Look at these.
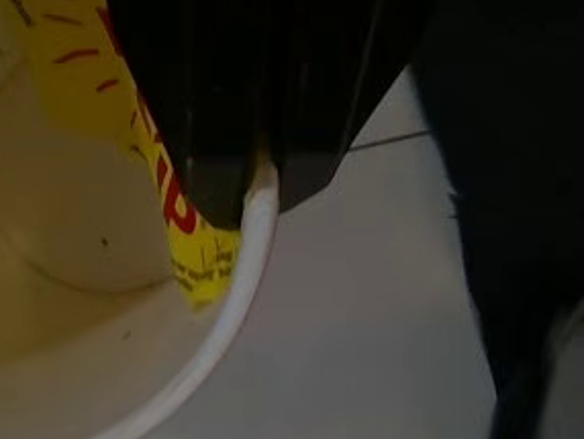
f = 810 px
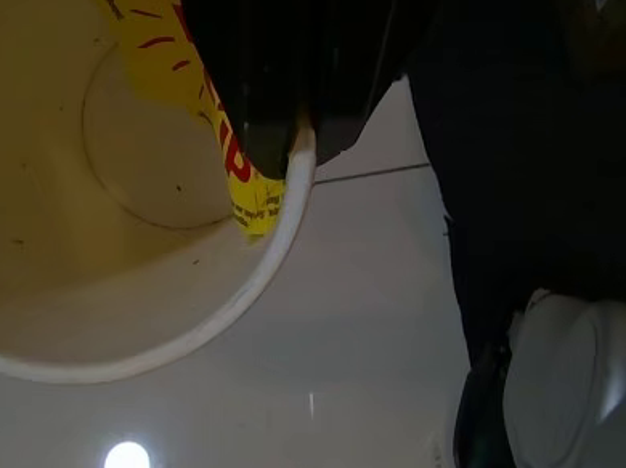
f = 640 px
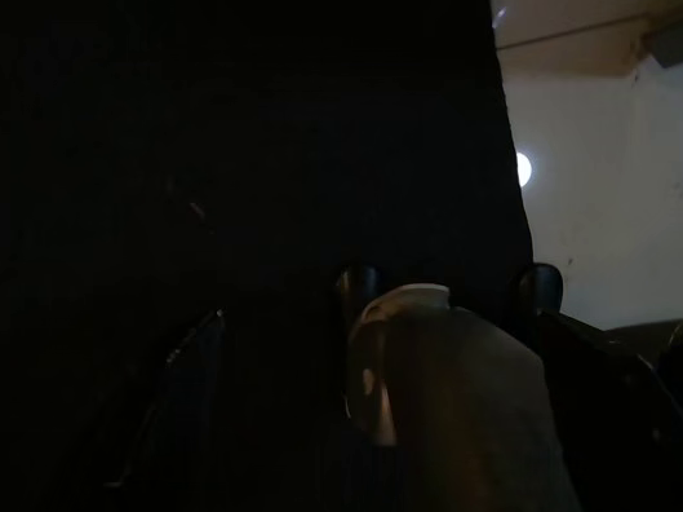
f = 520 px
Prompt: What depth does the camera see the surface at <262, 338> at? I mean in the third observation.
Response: 647 millimeters

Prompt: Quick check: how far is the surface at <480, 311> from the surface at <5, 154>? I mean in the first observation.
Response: 477 millimeters

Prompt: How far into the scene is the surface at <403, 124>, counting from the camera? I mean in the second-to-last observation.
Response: 626 millimeters

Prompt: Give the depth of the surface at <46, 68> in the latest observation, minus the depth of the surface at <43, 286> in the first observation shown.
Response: 431 millimeters

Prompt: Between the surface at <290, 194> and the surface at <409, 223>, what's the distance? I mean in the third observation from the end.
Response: 526 millimeters

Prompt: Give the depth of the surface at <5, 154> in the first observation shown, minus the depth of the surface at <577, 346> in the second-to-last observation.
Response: -127 millimeters

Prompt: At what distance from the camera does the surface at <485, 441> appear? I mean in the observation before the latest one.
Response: 547 millimeters

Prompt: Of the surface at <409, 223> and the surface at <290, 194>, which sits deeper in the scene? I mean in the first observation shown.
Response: the surface at <409, 223>

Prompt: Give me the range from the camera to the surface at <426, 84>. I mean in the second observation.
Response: 624 millimeters

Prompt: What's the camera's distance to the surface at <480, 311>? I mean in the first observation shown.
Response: 591 millimeters

